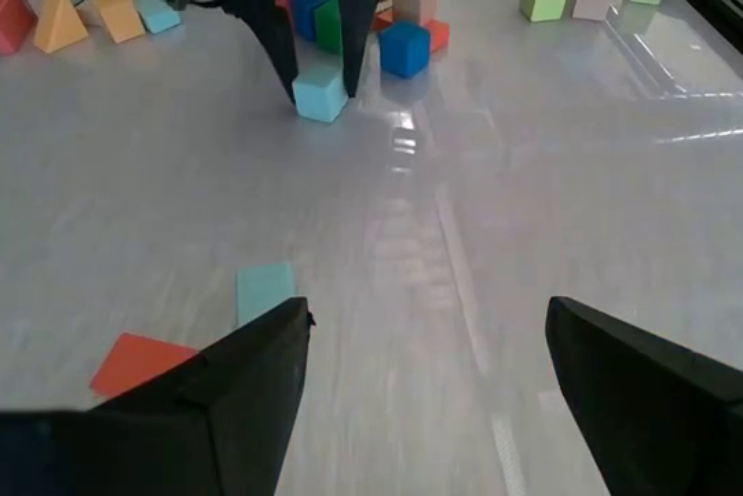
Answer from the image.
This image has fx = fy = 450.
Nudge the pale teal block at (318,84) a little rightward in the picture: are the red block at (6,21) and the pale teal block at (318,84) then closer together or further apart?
Further apart
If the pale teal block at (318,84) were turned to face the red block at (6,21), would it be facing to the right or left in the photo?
Left
